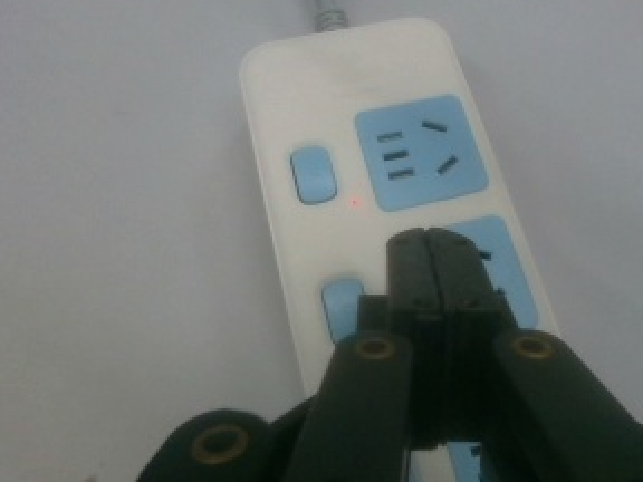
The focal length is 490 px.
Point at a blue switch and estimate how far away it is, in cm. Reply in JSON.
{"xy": [315, 186], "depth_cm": 14.2}
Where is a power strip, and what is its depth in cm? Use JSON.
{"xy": [376, 159], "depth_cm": 14.5}
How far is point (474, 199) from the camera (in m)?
0.143
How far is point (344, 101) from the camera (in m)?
0.152
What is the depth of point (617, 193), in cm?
18.1
